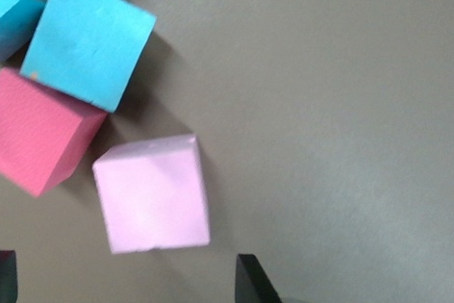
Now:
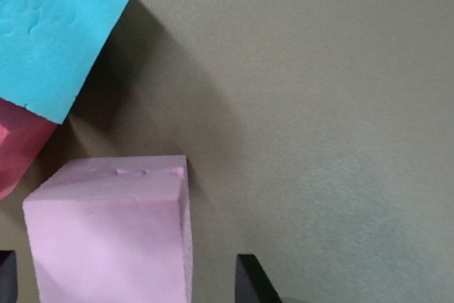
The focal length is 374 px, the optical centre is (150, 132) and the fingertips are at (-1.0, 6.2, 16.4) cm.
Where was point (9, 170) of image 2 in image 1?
[76, 152]
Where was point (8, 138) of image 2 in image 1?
[81, 123]
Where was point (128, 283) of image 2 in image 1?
[166, 210]
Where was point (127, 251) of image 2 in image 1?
[164, 189]
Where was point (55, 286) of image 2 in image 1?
[118, 218]
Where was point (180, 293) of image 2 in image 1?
[200, 214]
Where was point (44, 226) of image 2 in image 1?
[108, 178]
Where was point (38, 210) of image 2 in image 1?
[104, 167]
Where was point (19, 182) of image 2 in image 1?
[77, 166]
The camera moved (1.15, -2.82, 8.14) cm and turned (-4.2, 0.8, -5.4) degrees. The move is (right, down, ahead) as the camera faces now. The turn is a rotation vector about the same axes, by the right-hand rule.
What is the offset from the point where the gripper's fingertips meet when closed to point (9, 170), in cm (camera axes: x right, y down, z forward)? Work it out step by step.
Match in image 1: (76, 152)
Lens distortion: small
With the camera's turn undone = (76, 152) rotated by (4.2, -0.8, 5.4) degrees = (70, 117)
Disparity in x = 70 - 9 = 61 px
Pixels from centre = 70 - 150 = -80 px
Depth = (focal length * move right - pixels from centre * move ahead) / disparity = (374 * 1.15 - (-80) * 8.14) / 61 = (430.1 - (-651.2)) / 61 = 1081.3 / 61 = 17.7 cm
Right of the camera = (x - centre x) * depth / focal length = (9 - 150) * 17.7 / 374 = -6.7 cm
Down from the camera = (y - centre y) * depth / focal length = (170 - 132) * 17.7 / 374 = 1.8 cm
Offset = (right, down, depth) - fingertips = (-6.7, 1.8, 17.7) - (-1.0, 6.2, 16.4) = (-5.7, -4.4, 1.3) cm
Is that point where the fingertips would close? no
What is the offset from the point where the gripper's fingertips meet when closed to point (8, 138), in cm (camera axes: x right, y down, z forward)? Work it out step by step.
Match in image 1: (81, 123)
Lens distortion: small
With the camera's turn undone = (81, 123) rotated by (4.2, -0.8, 5.4) degrees = (78, 89)
Disparity in x = 78 - 8 = 70 px
Pixels from centre = 78 - 150 = -72 px
Depth = (focal length * move right - pixels from centre * move ahead) / disparity = (374 * 1.15 - (-72) * 8.14) / 70 = (430.1 - (-586.08)) / 70 = 1016.18 / 70 = 14.5 cm
Right of the camera = (x - centre x) * depth / focal length = (8 - 150) * 14.5 / 374 = -5.5 cm
Down from the camera = (y - centre y) * depth / focal length = (138 - 132) * 14.5 / 374 = 0.2 cm
Offset = (right, down, depth) - fingertips = (-5.5, 0.2, 14.5) - (-1.0, 6.2, 16.4) = (-4.5, -6.0, -1.9) cm
Is that point where the fingertips would close? no
